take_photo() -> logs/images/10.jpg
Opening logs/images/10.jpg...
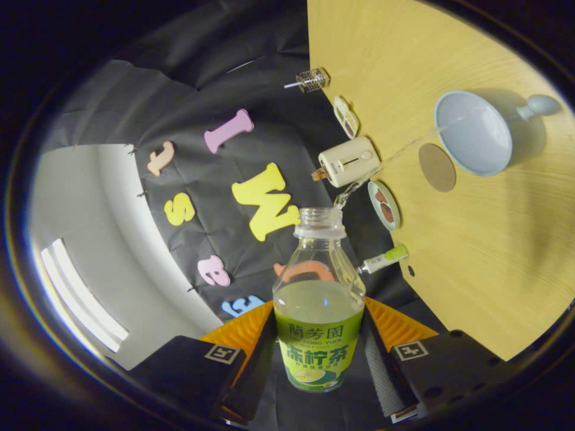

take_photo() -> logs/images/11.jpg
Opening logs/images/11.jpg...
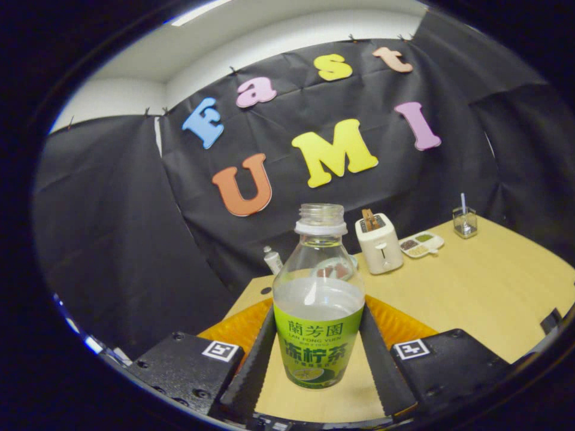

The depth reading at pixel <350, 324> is 9 cm.
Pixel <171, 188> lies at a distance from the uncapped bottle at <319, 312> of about 112 cm.
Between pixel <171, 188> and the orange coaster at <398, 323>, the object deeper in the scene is pixel <171, 188>.
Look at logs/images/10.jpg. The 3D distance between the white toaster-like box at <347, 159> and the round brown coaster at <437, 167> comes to 27 cm.
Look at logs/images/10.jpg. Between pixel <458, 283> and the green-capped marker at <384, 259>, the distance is 31 cm.
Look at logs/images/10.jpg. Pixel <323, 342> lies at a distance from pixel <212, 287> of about 129 cm.
